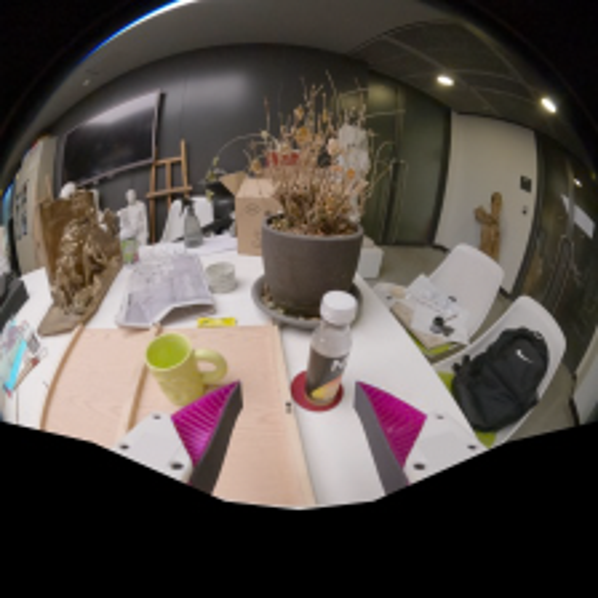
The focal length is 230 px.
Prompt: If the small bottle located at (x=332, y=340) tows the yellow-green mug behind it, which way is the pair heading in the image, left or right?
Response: right

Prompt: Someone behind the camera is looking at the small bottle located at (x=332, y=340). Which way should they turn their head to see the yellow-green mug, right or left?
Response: left

